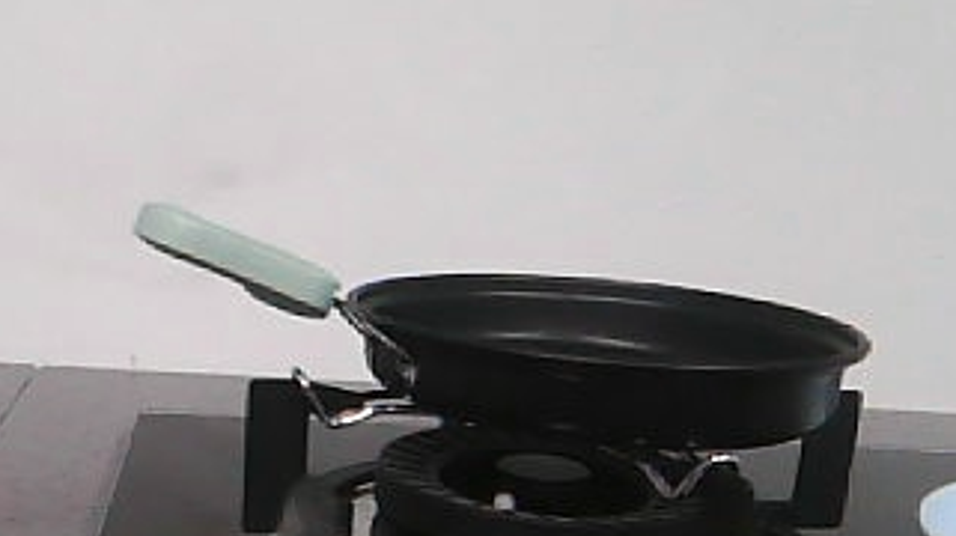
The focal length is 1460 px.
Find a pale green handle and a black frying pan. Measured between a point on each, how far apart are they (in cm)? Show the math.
Pale green handle: at (281, 281), depth ≈ 42.7 cm
Black frying pan: at (698, 394), depth ≈ 40.5 cm
Offset in the image plane ≈ 12.0 cm
Depth offset = 42.7 - 40.5 = 2.2 cm
Total distance = sqrt(offset in the image plane^2 + depth offset^2) = sqrt(12.0^2 + 2.2^2) = 12.2 cm
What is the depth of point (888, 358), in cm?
76.6
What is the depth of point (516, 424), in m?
0.415
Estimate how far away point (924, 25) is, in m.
0.723
